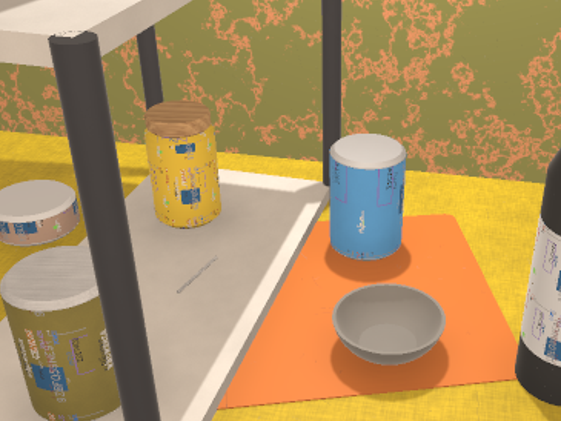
Q: Looking at this photo, what's the depth of the can located at (x=33, y=212) (cm)?
A: About 79.3 cm from the camera.
Q: Looking at this photo, what's the depth of the jar located at (x=183, y=163) (cm)?
A: About 75.0 cm from the camera.
Q: Looking at this photo, what's the depth of the spot at pixel (x=100, y=315) (cm)?
A: About 52.9 cm from the camera.
Q: Looking at this photo, what's the depth of the spot at pixel (x=254, y=351) (cm)?
A: About 64.4 cm from the camera.
Q: Looking at this photo, what's the depth of the spot at pixel (x=31, y=126) (cm)?
A: About 122.2 cm from the camera.
Q: Looking at this photo, what's the depth of the spot at pixel (x=400, y=321) (cm)?
A: About 65.8 cm from the camera.
Q: Check which of the spot at pixel (x=437, y=315) and the spot at pixel (x=432, y=257) is farther from the camera.
A: Looks like the spot at pixel (x=432, y=257).
